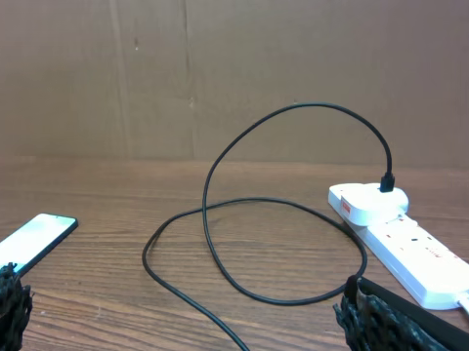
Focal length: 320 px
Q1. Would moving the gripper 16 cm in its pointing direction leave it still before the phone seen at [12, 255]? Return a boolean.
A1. True

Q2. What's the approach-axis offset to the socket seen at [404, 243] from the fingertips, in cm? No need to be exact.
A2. 21 cm

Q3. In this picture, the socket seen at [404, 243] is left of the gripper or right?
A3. Right

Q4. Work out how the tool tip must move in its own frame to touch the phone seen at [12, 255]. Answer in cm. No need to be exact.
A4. Left 23 cm; down 19 cm; forward 25 cm

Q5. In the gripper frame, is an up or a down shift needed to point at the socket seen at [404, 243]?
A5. Down

